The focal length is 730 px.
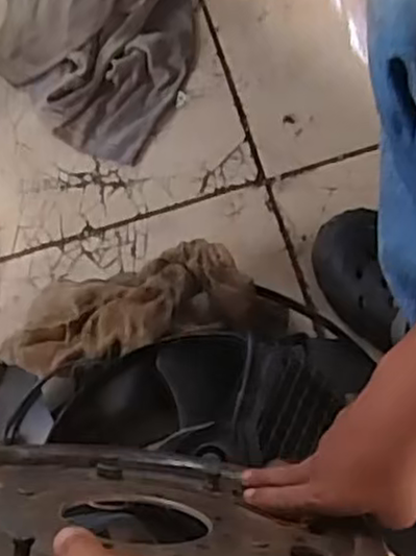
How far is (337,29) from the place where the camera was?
85.1 centimetres

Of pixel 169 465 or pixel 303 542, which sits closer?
pixel 303 542

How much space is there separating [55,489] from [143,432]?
0.633 feet

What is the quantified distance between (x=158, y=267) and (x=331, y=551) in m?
0.369

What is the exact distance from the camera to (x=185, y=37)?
863 millimetres

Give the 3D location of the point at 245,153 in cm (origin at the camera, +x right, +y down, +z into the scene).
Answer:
(4.2, -13.8, 82.9)

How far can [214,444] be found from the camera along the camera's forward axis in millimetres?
614

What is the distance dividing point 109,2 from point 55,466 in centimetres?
52.9

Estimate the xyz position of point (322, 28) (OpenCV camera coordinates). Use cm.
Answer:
(13.2, -28.4, 85.7)

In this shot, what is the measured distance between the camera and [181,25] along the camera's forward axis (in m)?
0.866

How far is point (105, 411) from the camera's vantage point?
74.1 cm

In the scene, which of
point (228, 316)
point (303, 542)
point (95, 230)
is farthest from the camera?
point (95, 230)

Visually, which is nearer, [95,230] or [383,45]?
[383,45]

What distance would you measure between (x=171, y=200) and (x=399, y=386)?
1.524 ft

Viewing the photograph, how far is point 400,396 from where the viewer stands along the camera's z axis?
40.7 cm

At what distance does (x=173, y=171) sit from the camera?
83.2 cm

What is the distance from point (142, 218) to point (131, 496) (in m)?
0.392

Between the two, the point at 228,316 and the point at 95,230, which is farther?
the point at 95,230

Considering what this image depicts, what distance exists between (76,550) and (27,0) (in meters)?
0.751

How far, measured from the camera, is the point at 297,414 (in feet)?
2.027

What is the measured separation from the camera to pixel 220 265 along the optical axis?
2.375 ft

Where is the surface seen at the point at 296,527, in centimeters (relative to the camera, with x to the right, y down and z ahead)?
(5.8, 16.5, 47.0)

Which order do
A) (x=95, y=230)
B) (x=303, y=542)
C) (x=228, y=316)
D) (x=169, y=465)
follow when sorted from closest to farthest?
(x=303, y=542) < (x=169, y=465) < (x=228, y=316) < (x=95, y=230)
